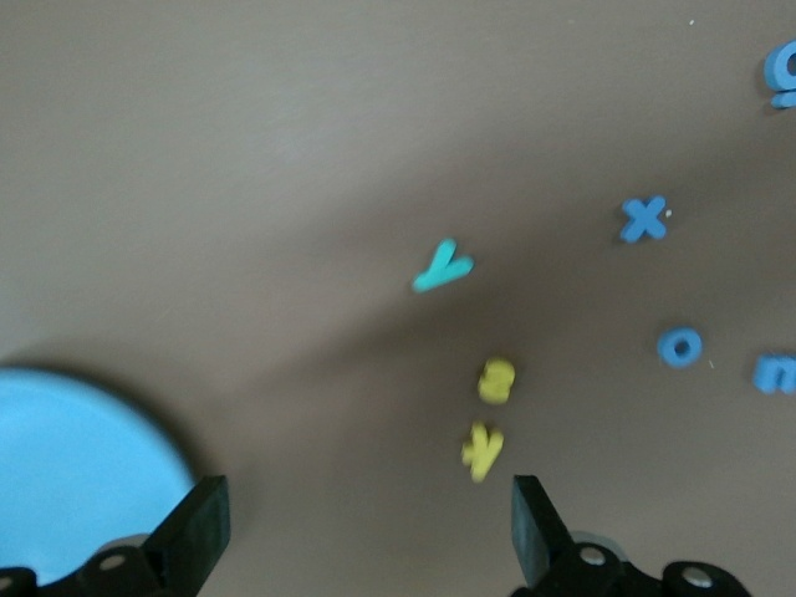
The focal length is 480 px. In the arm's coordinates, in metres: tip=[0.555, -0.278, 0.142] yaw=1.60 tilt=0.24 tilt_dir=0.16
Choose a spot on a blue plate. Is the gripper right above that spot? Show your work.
Blue plate: pixel (92, 475)
Spot straight below the gripper: (377, 330)
Offset right in the picture ≈ -0.188 m
Offset up in the picture ≈ -0.090 m
Picture right, in the arm's axes = (cos(yaw), sin(yaw)) = (cos(1.60), sin(1.60)) = (-0.029, 1.000)
Picture up, in the arm's axes = (-sin(yaw), cos(yaw)) = (-1.000, -0.029)
Move = offset right × picture right + offset up × picture up = -0.188 × (-0.029, 1.000) + (-0.090) × (-1.000, -0.029) = (0.095, -0.185) m
Goal = tip + move = (0.555, -0.278) + (0.095, -0.185) = (0.650, -0.463) m
Length of the move = √(0.095² + (-0.185)²) = 0.208 m
Lined up (within 0.02 m)? 0.208 ≥ 0.02, so no
